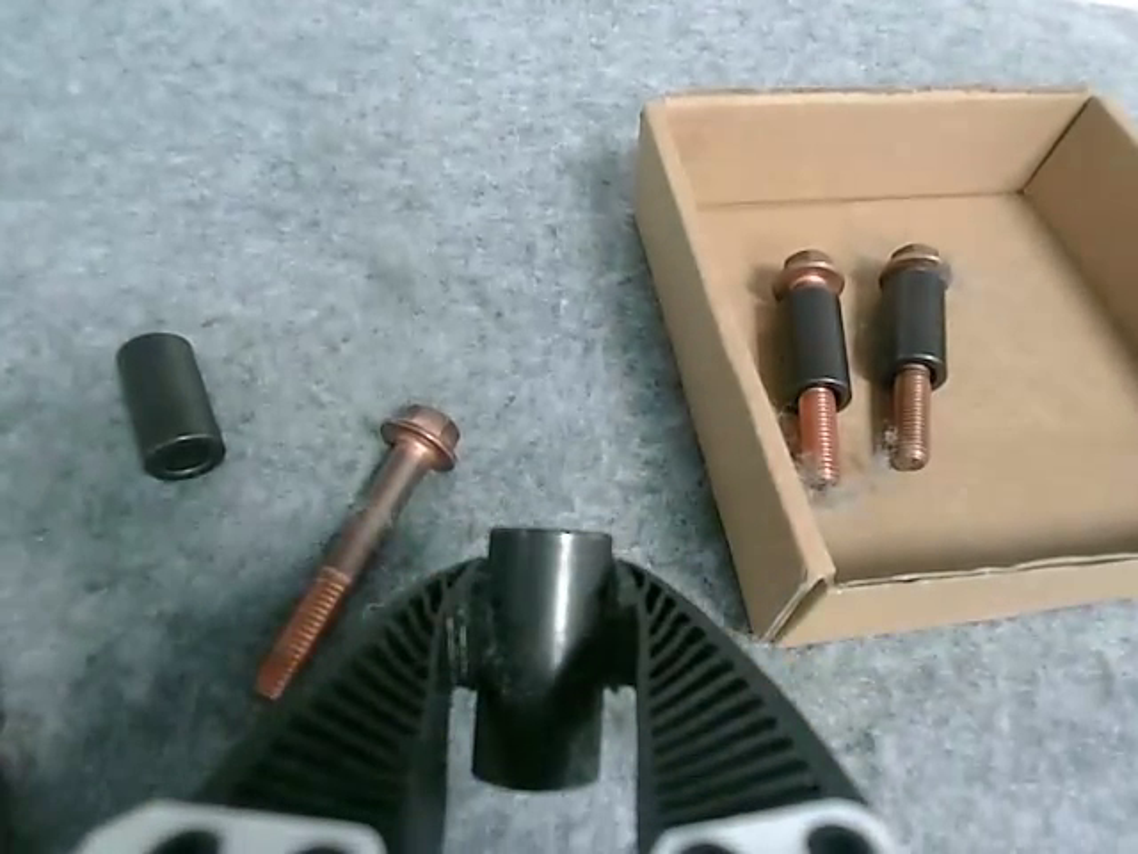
For the copper bolt at pixel column 420, row 435 versus the cardboard box at pixel column 1017, row 182, the deeper object is the cardboard box.
Tip to tip, the short dark metal sleeve at pixel column 180, row 443 measures about 3.7 cm.
